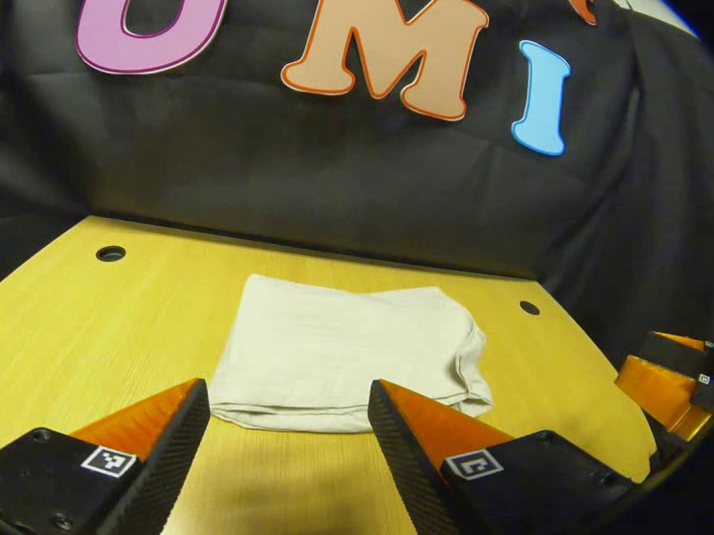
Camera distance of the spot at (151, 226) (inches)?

21

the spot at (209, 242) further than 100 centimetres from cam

No.

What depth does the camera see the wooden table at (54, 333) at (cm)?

25

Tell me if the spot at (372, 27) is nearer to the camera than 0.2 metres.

No.

